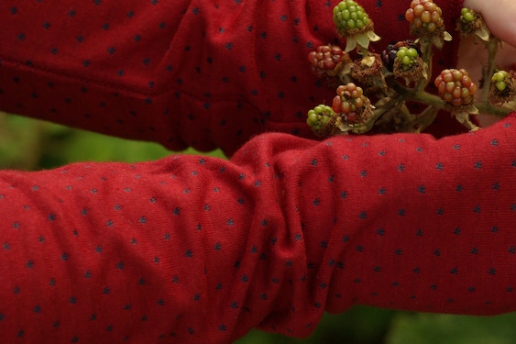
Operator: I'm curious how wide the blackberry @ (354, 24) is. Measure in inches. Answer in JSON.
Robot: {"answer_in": 0.5}
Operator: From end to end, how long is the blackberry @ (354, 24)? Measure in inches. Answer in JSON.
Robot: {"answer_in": 0.7}
